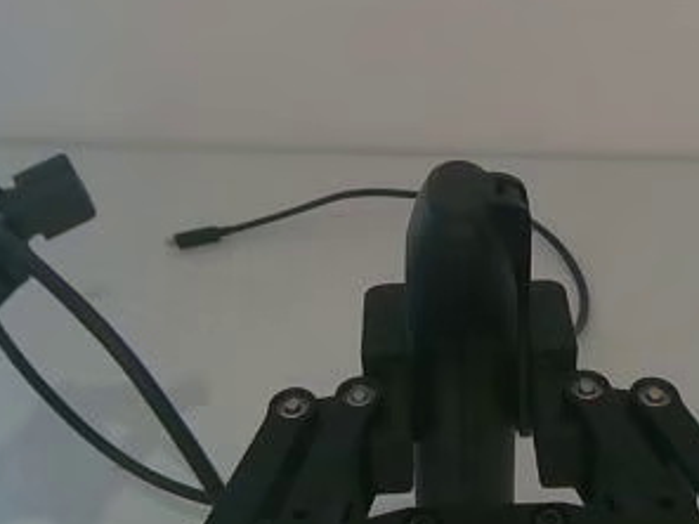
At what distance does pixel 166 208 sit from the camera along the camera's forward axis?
629mm

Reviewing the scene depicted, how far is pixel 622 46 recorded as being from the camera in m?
0.550

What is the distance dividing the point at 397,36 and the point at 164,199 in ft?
0.631

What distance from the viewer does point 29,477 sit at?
17.40 inches

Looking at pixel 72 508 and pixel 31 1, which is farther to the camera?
pixel 31 1

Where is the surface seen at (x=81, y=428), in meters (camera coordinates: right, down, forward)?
(-0.122, 0.075, 0.451)

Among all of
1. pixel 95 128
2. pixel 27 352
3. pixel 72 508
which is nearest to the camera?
pixel 72 508

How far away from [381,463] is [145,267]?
0.434 metres

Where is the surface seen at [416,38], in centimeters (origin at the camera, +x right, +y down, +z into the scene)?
(4.4, -14.5, 59.3)

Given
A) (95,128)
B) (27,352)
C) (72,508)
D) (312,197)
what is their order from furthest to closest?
1. (95,128)
2. (312,197)
3. (27,352)
4. (72,508)

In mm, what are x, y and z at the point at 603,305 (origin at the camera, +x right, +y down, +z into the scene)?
(129, 22, 471)

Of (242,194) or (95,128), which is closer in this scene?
(242,194)

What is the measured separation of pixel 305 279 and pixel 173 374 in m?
0.090

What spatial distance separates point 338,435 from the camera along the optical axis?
0.148 metres

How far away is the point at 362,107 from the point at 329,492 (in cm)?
51.9

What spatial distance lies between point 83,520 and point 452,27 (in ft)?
1.155

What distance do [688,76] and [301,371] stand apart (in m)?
0.298

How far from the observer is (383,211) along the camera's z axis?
568mm

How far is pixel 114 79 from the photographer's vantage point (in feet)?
2.304

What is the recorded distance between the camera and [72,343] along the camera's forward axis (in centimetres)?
51.9

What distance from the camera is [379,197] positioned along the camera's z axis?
0.583m

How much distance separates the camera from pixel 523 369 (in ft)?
0.501

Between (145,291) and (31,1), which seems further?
(31,1)
